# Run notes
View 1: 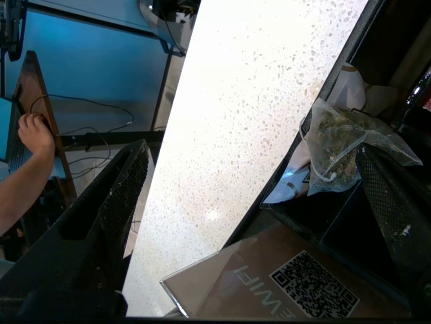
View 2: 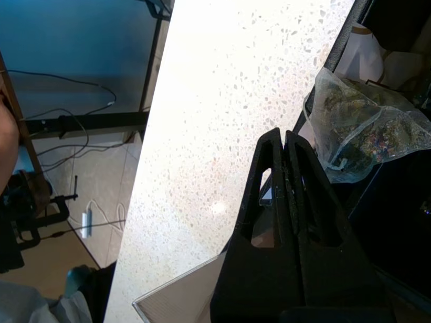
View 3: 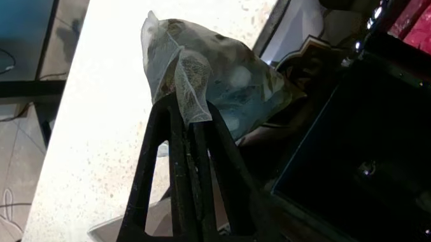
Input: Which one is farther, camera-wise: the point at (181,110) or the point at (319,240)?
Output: point at (319,240)
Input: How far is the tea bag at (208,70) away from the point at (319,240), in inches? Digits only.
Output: 6.6
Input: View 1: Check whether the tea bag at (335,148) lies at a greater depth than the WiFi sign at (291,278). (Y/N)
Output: N
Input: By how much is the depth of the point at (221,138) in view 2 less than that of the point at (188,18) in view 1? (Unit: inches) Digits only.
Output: 39.6
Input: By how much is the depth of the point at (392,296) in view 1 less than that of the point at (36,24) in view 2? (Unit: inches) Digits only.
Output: 50.3
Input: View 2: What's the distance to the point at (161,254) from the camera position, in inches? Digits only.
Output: 17.2
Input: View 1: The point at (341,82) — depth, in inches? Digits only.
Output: 5.8
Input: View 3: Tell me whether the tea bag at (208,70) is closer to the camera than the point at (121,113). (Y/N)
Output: Y
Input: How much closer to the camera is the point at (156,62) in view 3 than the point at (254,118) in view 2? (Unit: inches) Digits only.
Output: 6.4
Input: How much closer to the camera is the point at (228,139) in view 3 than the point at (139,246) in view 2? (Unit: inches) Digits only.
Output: 14.2
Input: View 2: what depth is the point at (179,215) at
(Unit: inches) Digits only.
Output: 15.5
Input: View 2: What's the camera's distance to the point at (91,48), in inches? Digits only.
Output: 63.7
